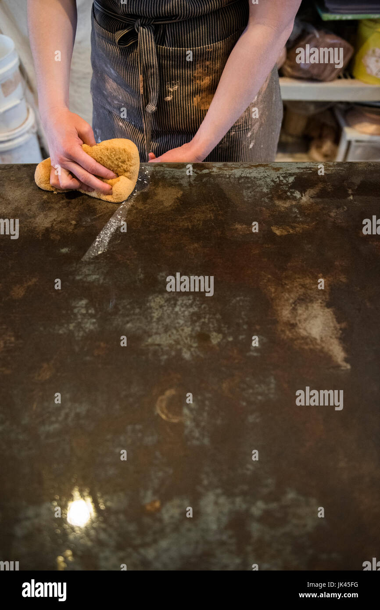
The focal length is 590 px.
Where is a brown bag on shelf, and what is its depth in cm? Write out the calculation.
Location: (317, 56)
Edge pixels: (282, 66), (353, 47)
Span in pixels = sqrt((353 - 282)^2 + (66 - 47)^2) = 73 px
True span ≈ 23.5 cm
Depth = focal length * true span / span in pixels = 590 * 23.5 / 73 = 189.9 cm
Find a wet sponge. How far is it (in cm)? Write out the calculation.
Location: (109, 159)
Edge pixels: (34, 178), (139, 163)
Span in pixels = sqrt((139 - 34)^2 + (178 - 163)^2) = 106 px
True span ≈ 18.8 cm
Depth = focal length * true span / span in pixels = 590 * 18.8 / 106 = 104.6 cm
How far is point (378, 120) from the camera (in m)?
2.033
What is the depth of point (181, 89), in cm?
124.1
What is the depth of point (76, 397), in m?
0.851
